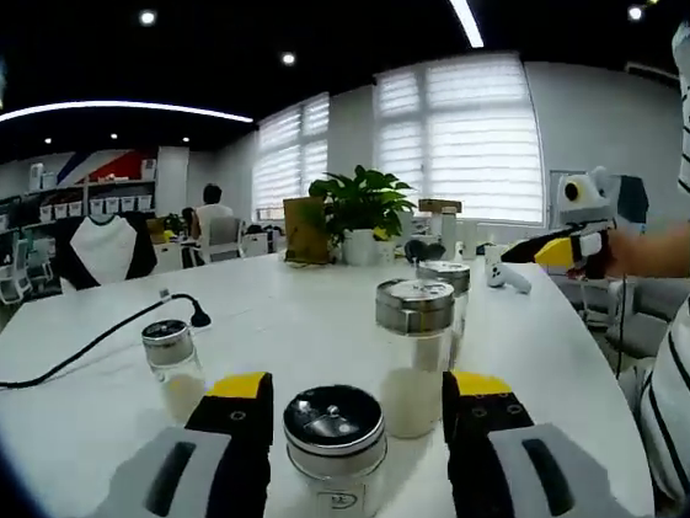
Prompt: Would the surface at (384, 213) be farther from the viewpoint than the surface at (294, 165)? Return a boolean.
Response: false

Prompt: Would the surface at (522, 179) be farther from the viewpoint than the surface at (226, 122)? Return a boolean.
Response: false

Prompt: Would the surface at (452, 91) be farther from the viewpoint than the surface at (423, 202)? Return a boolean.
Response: true

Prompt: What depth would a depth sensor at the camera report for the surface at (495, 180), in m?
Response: 1.95 m

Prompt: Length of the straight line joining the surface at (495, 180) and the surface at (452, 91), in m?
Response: 1.01 m

